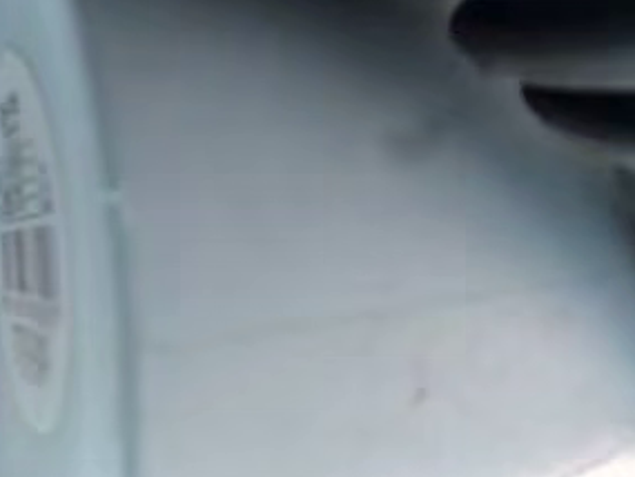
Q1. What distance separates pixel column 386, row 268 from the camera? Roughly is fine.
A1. Approximately 0.06 m.

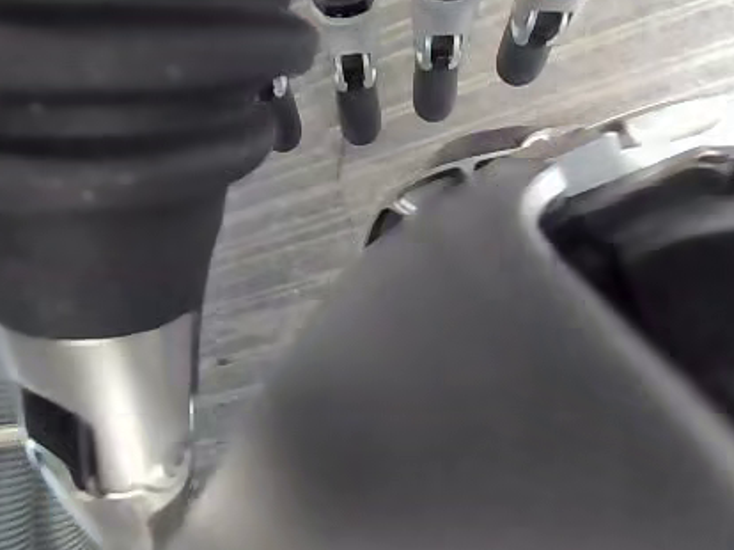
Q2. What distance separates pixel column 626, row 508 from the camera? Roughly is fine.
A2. Approximately 0.08 m.

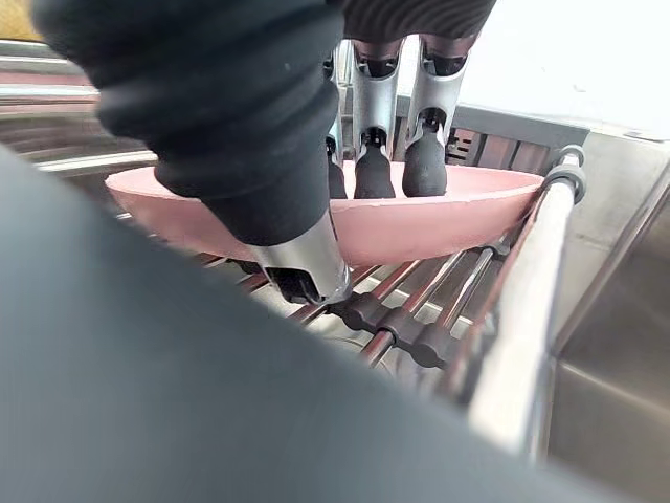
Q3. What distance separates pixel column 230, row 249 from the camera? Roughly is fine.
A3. Approximately 0.10 m.

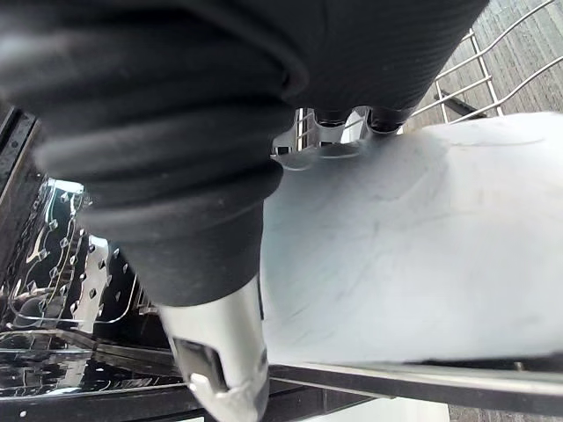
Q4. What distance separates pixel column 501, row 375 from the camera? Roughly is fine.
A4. Approximately 0.08 m.

